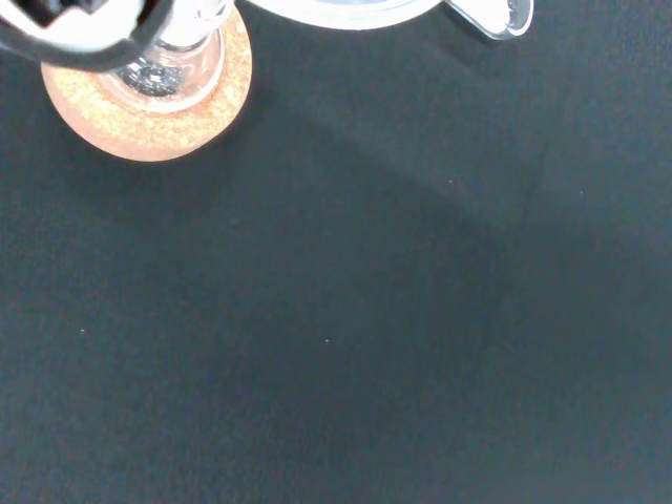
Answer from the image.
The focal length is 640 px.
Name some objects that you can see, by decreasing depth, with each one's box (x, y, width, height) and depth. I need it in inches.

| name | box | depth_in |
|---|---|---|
| round cork coaster | [42, 8, 210, 154] | 9.2 |
| clear glass flask | [99, 0, 135, 113] | 9.2 |

